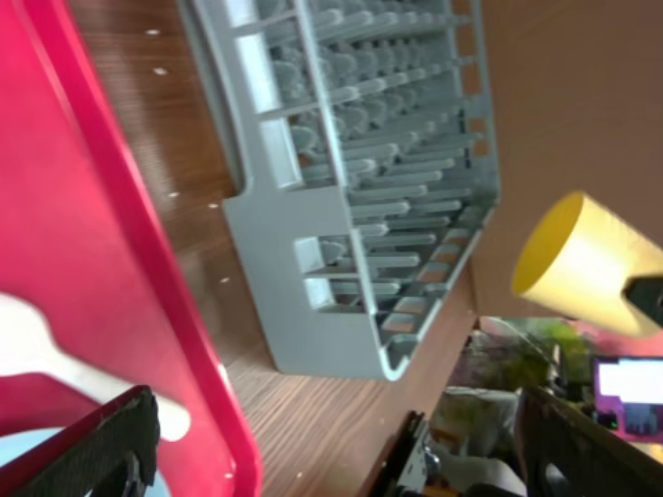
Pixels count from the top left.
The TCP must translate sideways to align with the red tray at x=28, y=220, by 15.2 centimeters left.
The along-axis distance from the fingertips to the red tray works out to 13.0 centimeters.
